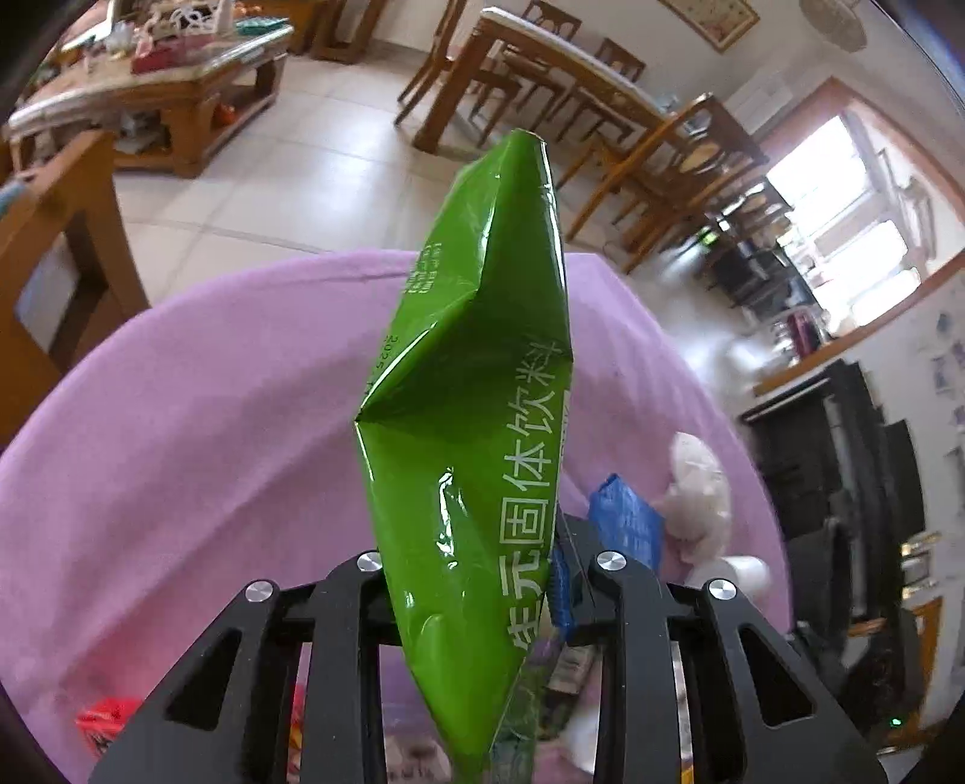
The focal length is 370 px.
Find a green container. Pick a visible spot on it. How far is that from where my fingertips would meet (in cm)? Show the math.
Where the fingertips would meet: at (484, 501), depth ≈ 13.1 cm
Green container: at (460, 423), depth ≈ 8.0 cm
Ahead = object depth - fingertip depth = 8.0 - 13.1 = -5.1 cm
Right of the fingertips ≈ -0.5 cm
Down from the fingertips ≈ -3.1 cm
Distance = √(ahead² + right² + down²) = √((-5.1)² + (-0.5)² + (-3.1)²) = 6.0 cm
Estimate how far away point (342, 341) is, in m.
0.160
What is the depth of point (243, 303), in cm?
14.4
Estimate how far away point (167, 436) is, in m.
0.109
